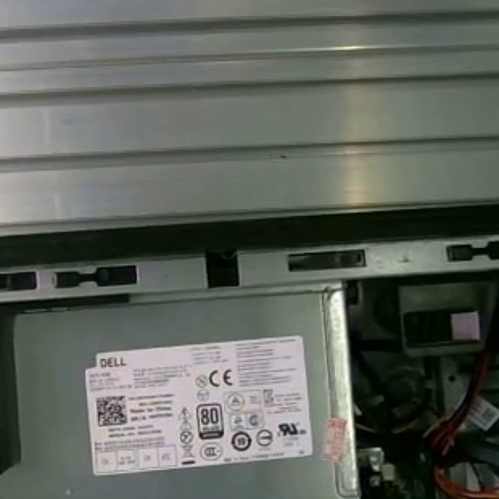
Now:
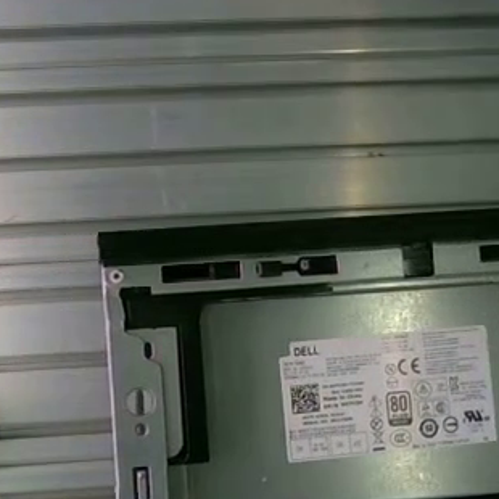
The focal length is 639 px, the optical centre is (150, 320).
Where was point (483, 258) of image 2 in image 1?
[292, 267]
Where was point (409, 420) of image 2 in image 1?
[220, 433]
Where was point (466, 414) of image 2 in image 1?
[280, 427]
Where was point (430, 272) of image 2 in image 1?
[235, 282]
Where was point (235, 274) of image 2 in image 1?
[32, 285]
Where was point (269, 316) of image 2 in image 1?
[75, 327]
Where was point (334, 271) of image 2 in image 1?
[132, 281]
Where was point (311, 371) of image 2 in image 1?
[117, 382]
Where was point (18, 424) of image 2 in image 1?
out of view
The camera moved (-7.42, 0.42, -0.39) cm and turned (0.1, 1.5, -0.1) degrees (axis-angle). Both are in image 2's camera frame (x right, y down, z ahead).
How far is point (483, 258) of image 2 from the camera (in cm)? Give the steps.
In image 1: (292, 267)
Lens distortion: small
Corrected for the turn = (292, 267) rotated by (-0.1, -1.5, 0.1) degrees = (275, 269)
Parallax in x = 275 - 483 = -208 px
Pixels from centre = 275 - 150 = 125 px
Depth = (focal length * move right - pixels from centre * move ahead) / parallax = (639 * (-7.42) - 125 * (-0.39)) / (-208) = (-4741.38 - (-48.75)) / (-208) = -4692.63 / (-208) = 22.6 cm
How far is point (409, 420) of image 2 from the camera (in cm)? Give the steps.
In image 1: (220, 433)
Lens distortion: small
Corrected for the turn = (220, 433) rotated by (-0.1, -1.5, 0.1) degrees = (203, 434)
Parallax in x = 203 - 409 = -206 px
Pixels from centre = 203 - 150 = 53 px
Depth = (focal length * move right - pixels from centre * move ahead) / parallax = (639 * (-7.42) - 53 * (-0.39)) / (-206) = (-4741.38 - (-20.67)) / (-206) = -4720.71 / (-206) = 22.9 cm
